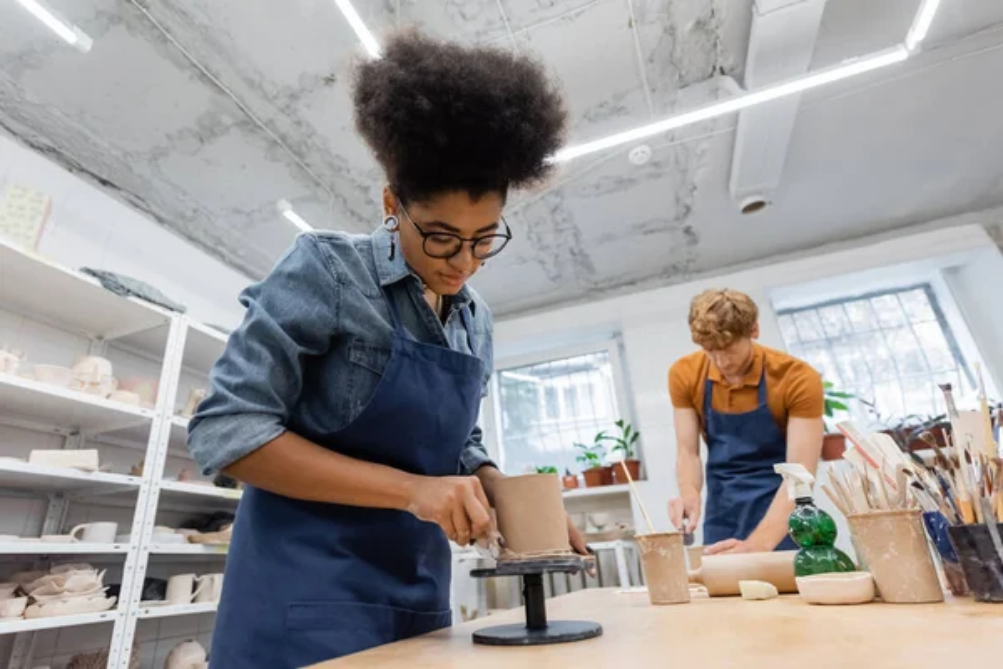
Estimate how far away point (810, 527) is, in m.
0.858
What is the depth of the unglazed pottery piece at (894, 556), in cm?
73.9
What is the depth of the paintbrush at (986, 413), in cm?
71.1
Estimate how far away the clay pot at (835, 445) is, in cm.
327.3
